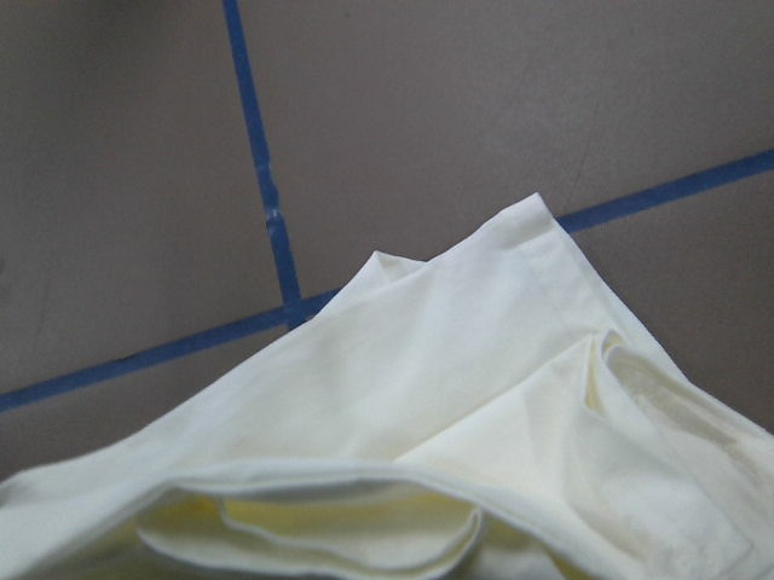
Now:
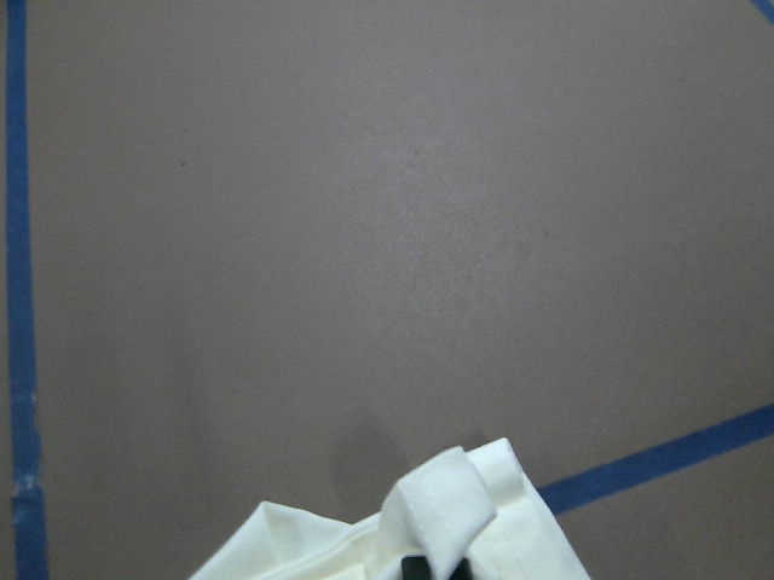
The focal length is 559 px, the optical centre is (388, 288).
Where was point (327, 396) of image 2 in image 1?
[461, 153]
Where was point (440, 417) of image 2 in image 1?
[543, 160]
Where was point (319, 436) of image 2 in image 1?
[457, 177]
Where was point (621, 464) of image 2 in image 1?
[682, 181]
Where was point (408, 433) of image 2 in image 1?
[519, 171]
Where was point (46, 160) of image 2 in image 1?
[254, 24]
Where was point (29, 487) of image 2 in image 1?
[275, 215]
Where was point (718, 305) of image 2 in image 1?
out of view
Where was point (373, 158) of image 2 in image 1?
out of view
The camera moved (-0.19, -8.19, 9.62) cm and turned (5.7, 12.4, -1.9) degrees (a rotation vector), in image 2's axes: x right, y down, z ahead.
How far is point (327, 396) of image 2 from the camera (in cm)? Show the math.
Same point in image 1: (461, 153)
Lens distortion: small
With the camera's turn undone = (461, 153) rotated by (-5.7, -12.4, 1.9) degrees = (343, 212)
Shift in y = 212 - 396 = -184 px
Pixels from centre = 212 - 288 = -76 px
Depth = (focal length * move down - pixels from centre * move ahead) / shift = (559 * (-8.19) - (-76) * 9.62) / (-184) = (-4578.21 - (-731.12)) / (-184) = -3847.09 / (-184) = 20.9 cm
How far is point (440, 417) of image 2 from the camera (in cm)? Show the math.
Same point in image 1: (543, 160)
Lens distortion: small
With the camera's turn undone = (543, 160) rotated by (-5.7, -12.4, 1.9) degrees = (420, 224)
Shift in y = 224 - 417 = -193 px
Pixels from centre = 224 - 288 = -64 px
Depth = (focal length * move down - pixels from centre * move ahead) / shift = (559 * (-8.19) - (-64) * 9.62) / (-193) = (-4578.21 - (-615.68)) / (-193) = -3962.53 / (-193) = 20.5 cm
